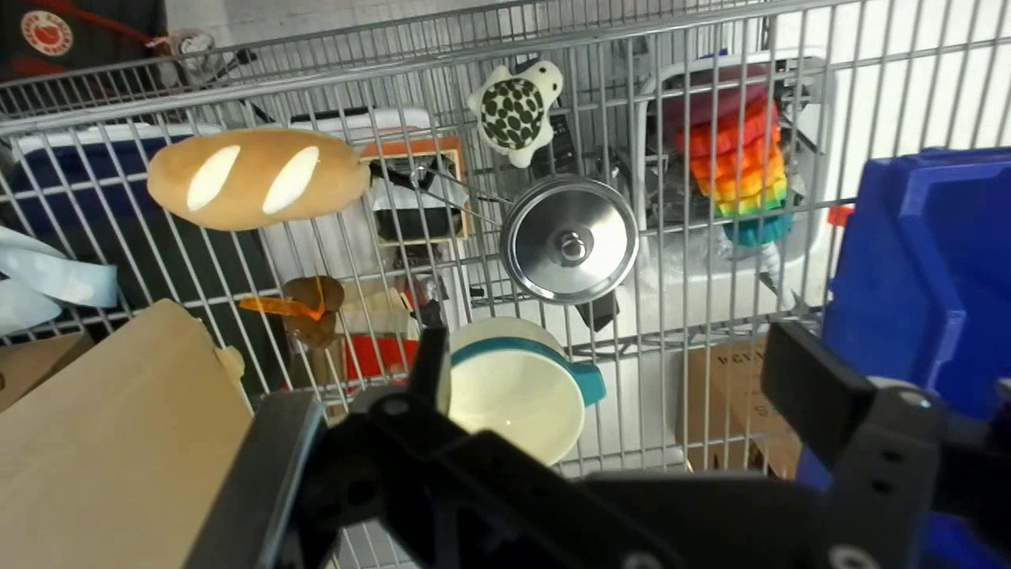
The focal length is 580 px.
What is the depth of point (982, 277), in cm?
43.1
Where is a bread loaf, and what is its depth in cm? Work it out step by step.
Pixel: (240, 180)
Opposite edges: (251, 129), (265, 224)
Apparent span = sqrt((265 - 251)^2 + (224 - 129)^2) = 96 px
Real span: about 5.9 cm
Depth = focal length * real span / apparent span = 580 * 5.9 / 96 = 35.6 cm
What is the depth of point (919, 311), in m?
0.35
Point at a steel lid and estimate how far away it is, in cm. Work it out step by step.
Pixel: (570, 234)
Opposite edges: (502, 229), (636, 251)
Apparent span = sqrt((636 - 502)^2 + (251 - 229)^2) = 136 px
Real span: about 9.5 cm
Depth = focal length * real span / apparent span = 580 * 9.5 / 136 = 40.5 cm
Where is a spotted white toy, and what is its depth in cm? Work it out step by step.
Pixel: (510, 101)
Opposite edges: (487, 142), (558, 69)
Apparent span = sqrt((558 - 487)^2 + (142 - 69)^2) = 102 px
Real span: about 6.5 cm
Depth = focal length * real span / apparent span = 580 * 6.5 / 102 = 37.0 cm
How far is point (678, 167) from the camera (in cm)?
86.5
